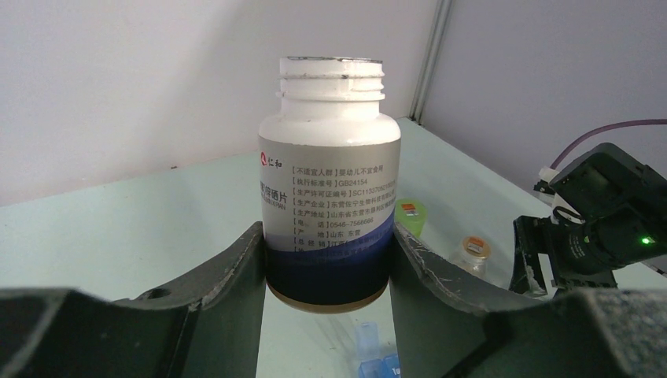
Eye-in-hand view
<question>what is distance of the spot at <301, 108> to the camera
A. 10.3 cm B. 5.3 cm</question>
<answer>A.</answer>
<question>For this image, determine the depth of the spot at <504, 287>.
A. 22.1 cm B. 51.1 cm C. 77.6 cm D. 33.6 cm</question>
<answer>B.</answer>
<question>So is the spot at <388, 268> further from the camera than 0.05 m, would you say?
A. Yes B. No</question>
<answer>A.</answer>
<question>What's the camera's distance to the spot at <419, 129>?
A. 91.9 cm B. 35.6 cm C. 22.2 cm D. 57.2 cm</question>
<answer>A.</answer>
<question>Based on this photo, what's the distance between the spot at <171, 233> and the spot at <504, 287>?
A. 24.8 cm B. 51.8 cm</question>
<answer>B.</answer>
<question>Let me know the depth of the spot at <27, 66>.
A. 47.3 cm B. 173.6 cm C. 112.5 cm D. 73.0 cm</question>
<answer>A.</answer>
